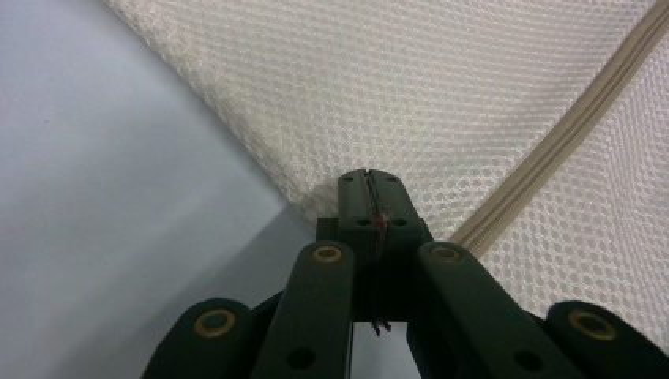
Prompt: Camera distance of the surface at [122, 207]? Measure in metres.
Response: around 0.100 m

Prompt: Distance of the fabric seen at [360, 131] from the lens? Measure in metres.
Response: around 0.118 m

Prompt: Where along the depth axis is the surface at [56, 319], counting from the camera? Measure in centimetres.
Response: around 9.1 cm

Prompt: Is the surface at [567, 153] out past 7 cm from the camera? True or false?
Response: true

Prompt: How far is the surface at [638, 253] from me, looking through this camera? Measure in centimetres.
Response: around 13.0 cm

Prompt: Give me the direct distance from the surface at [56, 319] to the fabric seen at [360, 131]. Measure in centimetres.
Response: around 10.3 cm

